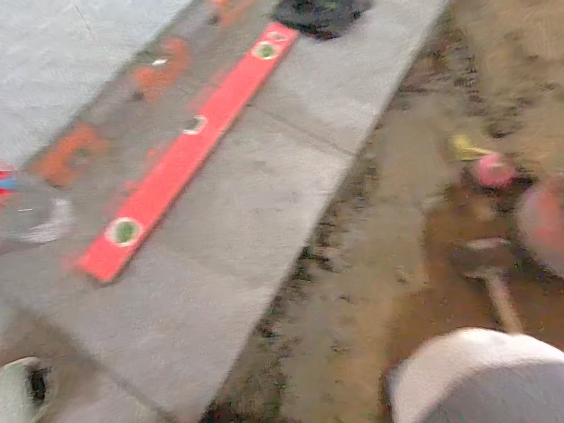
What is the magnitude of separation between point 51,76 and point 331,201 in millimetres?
556

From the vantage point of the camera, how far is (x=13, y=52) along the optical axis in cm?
48.0

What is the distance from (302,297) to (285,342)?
0.252ft

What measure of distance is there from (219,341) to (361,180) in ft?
1.225

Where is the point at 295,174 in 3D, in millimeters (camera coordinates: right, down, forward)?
(25, -68, 548)

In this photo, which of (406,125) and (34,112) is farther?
(406,125)

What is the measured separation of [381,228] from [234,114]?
0.356 m

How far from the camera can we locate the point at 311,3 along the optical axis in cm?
66.8

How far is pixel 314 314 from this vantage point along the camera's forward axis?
510mm

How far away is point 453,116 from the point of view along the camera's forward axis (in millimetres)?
666

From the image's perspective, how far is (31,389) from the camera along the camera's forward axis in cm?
46.5

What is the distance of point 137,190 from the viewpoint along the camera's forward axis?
50.5 cm

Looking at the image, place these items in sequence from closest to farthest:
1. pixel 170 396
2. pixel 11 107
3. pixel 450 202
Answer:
1. pixel 170 396
2. pixel 11 107
3. pixel 450 202

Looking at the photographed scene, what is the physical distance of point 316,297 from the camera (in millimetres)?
516

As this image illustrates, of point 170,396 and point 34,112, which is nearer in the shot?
point 170,396

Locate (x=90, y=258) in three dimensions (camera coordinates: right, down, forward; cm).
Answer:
(-30.7, 7.5, 47.7)

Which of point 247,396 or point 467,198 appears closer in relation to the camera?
point 247,396

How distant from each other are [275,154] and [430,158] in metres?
0.332

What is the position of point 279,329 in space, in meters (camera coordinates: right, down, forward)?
(-0.004, 0.192, 0.484)

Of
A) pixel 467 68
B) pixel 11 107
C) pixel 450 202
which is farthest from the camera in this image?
pixel 467 68

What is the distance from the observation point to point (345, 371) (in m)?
0.500

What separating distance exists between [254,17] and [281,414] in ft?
2.551

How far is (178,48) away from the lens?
639 millimetres
